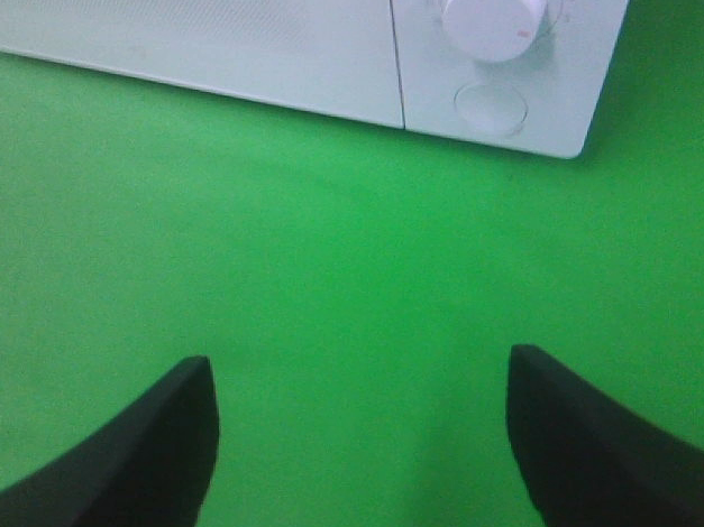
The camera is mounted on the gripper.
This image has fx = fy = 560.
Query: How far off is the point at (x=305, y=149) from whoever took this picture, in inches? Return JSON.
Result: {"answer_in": 11.8}
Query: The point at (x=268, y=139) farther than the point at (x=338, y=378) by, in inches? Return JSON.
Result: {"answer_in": 2.5}
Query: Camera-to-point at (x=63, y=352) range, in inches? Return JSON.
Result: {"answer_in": 10.3}
